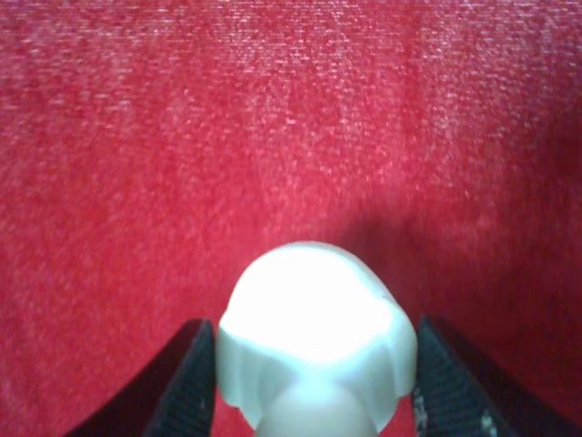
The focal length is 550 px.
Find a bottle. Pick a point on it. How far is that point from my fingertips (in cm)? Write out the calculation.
Where the fingertips would meet: at (310, 356), depth ≈ 12.4 cm
Bottle: at (316, 340), depth ≈ 10.6 cm
Ahead = object depth − fingertip depth = 10.6 − 12.4 = -1.8 cm
Right of the fingertips ≈ 0.0 cm
Down from the fingertips ≈ -0.7 cm
Straight-line distance = √(ahead² + right² + down²) = √((-1.8)² + 0.0² + (-0.7)²) = 1.9 cm
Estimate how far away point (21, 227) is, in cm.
18.5
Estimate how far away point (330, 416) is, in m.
0.10
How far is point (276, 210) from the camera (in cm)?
18.1
